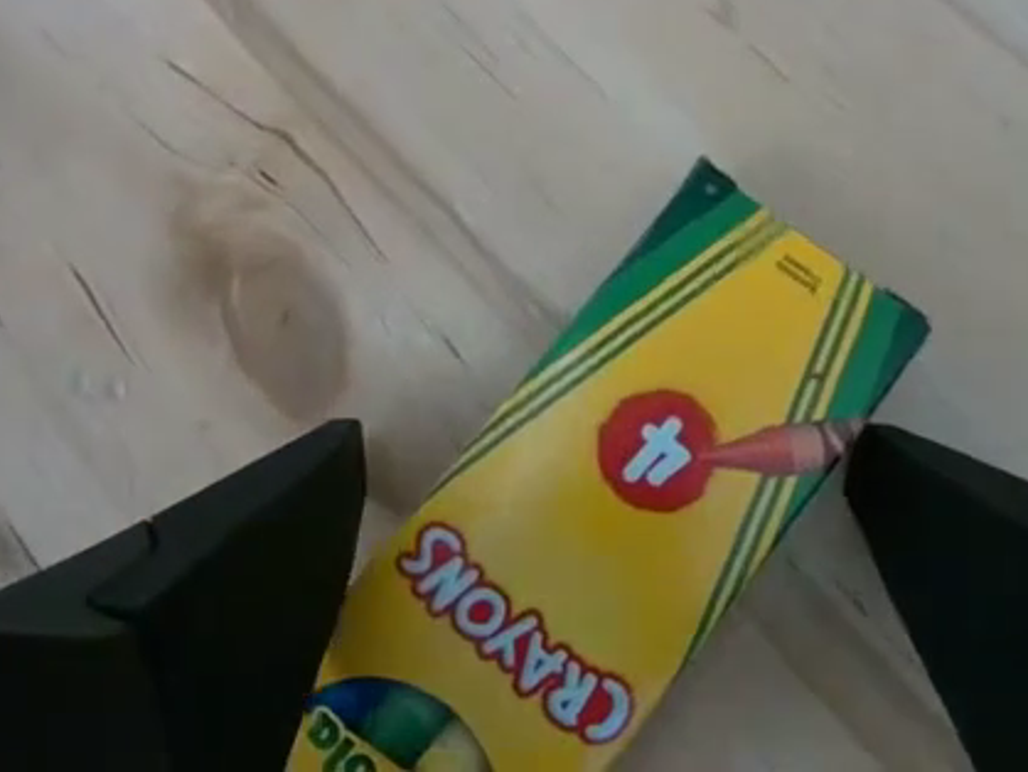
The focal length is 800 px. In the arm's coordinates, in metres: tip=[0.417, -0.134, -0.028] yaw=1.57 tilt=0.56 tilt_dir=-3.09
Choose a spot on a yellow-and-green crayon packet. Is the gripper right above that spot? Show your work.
Yellow-and-green crayon packet: pixel (547, 591)
Spot straight below the gripper: (617, 475)
Gap right in the picture ≈ -0.009 m
Gap up in the picture ≈ -0.014 m
Picture right, in the arm's axes = (cos(yaw), sin(yaw)) = (cos(1.57), sin(1.57)) = (0.001, 1.000)
Picture up, in the arm's axes = (-sin(yaw), cos(yaw)) = (-1.000, 0.001)
Move = gap right * picture right + gap up * picture up = -0.009 * (0.001, 1.000) + (-0.014) * (-1.000, 0.001) = (0.014, -0.009) m
New position = tip + move = (0.417, -0.134) + (0.014, -0.009) = (0.431, -0.143) m
Length of the move = sqrt(0.014^2 + (-0.009)^2) = 0.017 m
Lined up (within 0.02 m)? 0.017 < 0.02, so yes
